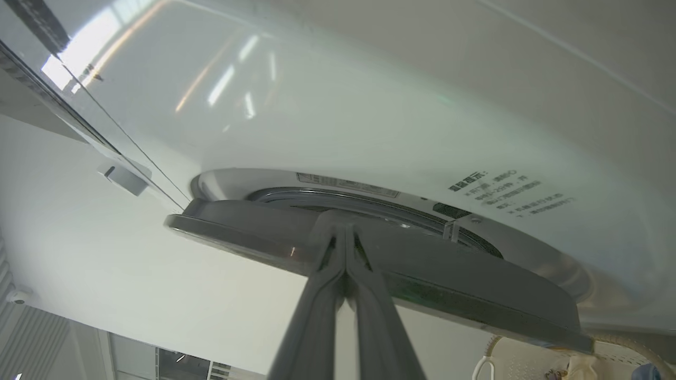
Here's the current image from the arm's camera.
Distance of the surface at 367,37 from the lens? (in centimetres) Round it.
That's 9 cm.
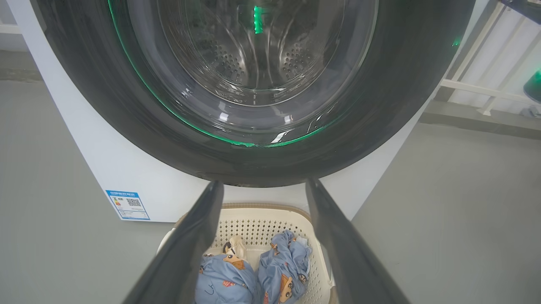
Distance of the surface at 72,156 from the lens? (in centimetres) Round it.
That's 66 cm.
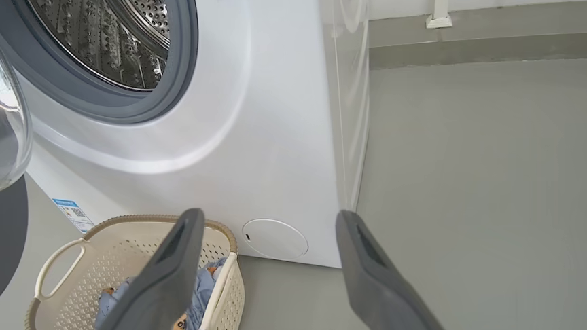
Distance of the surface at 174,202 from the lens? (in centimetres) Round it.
That's 52 cm.
